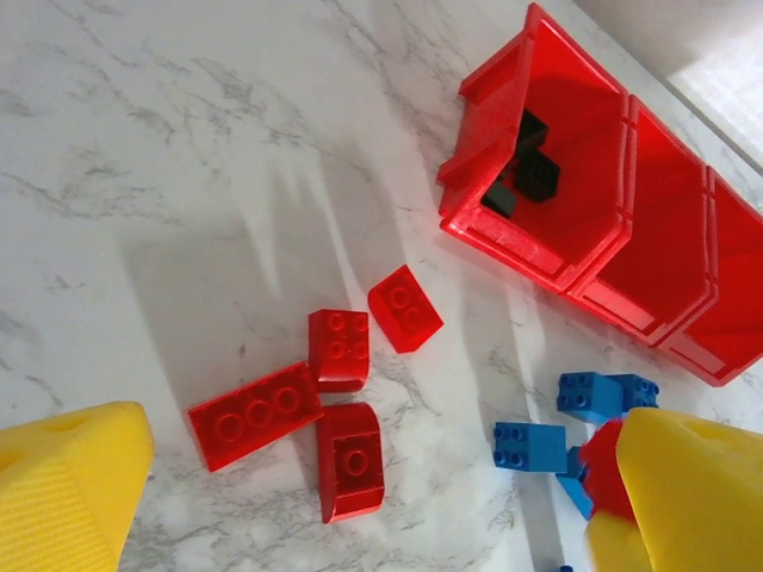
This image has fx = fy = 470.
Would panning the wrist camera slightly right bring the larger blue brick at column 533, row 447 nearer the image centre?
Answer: yes
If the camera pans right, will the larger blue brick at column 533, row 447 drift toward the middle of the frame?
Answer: yes
